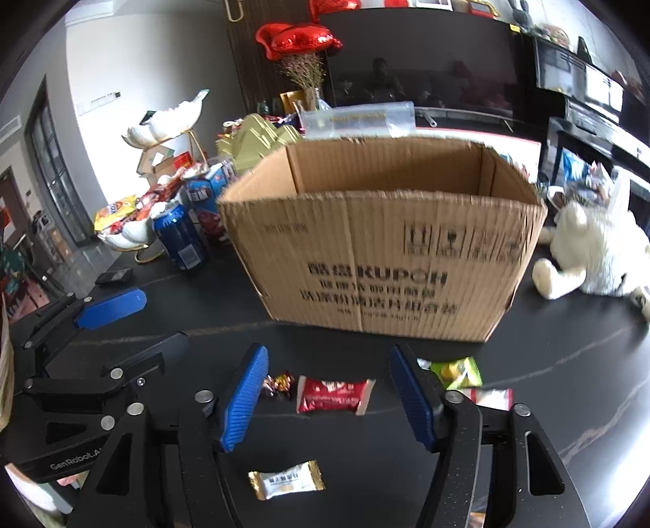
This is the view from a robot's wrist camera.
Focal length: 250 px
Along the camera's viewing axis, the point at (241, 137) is 41.3 centimetres out.
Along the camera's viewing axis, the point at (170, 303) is 33.2 centimetres out.
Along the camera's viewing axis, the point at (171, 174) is 186.0 centimetres out.
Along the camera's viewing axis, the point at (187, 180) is 33.2 centimetres out.
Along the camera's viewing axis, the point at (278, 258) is 19.4 centimetres out.
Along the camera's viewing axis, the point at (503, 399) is 15.8 centimetres out.
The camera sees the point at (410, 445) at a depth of 16.1 centimetres.
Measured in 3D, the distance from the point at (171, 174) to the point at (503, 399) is 259.8 centimetres.
